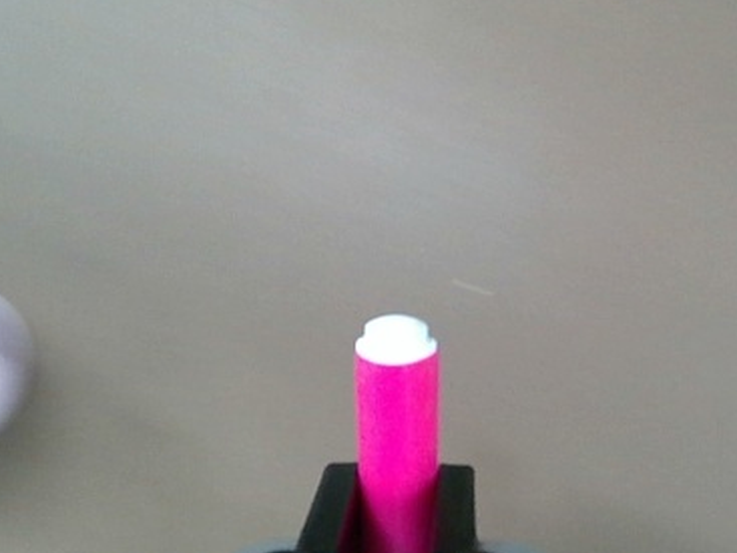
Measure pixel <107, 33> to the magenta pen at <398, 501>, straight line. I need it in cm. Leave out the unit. 34.9
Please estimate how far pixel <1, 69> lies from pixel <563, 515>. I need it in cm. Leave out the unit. 36.5
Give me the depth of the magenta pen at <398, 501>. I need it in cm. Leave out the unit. 14.6
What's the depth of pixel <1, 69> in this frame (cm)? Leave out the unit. 42.7
